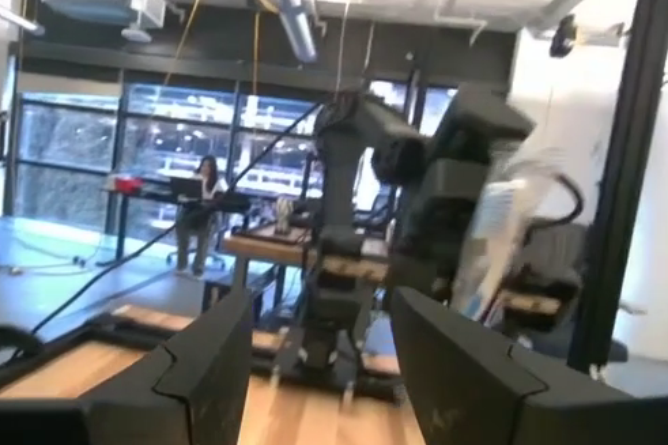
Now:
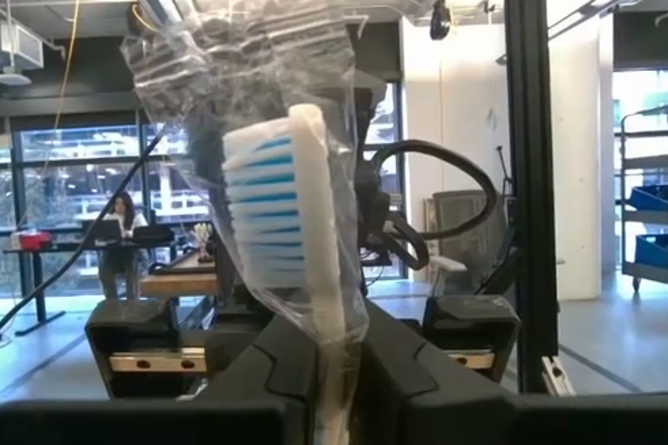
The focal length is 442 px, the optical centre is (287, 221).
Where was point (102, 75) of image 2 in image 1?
[213, 43]
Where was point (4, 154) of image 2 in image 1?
[109, 101]
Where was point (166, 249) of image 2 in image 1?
[239, 216]
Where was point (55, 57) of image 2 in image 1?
[173, 20]
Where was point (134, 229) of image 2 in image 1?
[215, 192]
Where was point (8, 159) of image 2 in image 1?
[114, 107]
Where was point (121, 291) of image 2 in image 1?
[192, 247]
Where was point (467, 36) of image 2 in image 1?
[591, 56]
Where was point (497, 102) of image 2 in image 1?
[607, 134]
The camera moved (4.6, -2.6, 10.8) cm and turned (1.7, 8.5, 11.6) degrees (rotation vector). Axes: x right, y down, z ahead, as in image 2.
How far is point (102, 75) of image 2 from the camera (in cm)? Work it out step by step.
In image 1: (213, 43)
Lens distortion: small
Without the rotation = (213, 43) rotated by (-1.7, -8.5, -11.6) degrees = (110, 77)
Parallax in x = 110 - 102 = 8 px, too small to triangulate
Depth by eye ~ 433.5 cm
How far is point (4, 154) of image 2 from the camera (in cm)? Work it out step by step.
In image 1: (109, 101)
Lens distortion: small
Without the rotation = (109, 101) rotated by (-1.7, -8.5, -11.6) degrees = (8, 154)
Parallax in x = 8 - 4 = 4 px, too small to triangulate
Depth by eye ~ 438.2 cm
